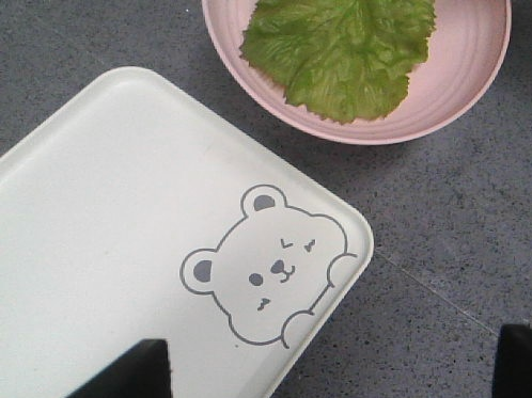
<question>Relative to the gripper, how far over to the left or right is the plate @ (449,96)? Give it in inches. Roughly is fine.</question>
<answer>4 in to the right to line up with the plate @ (449,96).</answer>
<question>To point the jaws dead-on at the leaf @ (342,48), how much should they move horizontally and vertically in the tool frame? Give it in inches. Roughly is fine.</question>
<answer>Aligning the claw with the leaf @ (342,48) in the gripper's frame takes 1 in to the right and 2 in up.</answer>
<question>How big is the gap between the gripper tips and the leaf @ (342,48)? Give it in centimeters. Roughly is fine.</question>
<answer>32 cm in a straight line.</answer>
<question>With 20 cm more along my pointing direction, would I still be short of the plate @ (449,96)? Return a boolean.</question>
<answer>true</answer>
